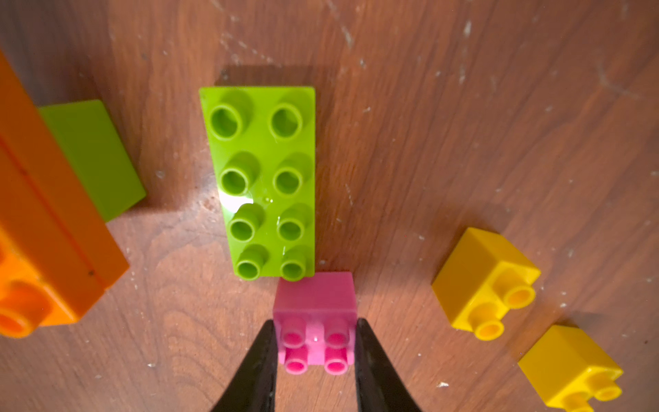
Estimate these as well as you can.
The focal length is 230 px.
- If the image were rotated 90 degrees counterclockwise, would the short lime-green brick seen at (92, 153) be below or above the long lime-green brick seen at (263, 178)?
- Below.
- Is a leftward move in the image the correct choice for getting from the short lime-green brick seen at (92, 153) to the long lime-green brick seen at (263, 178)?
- No.
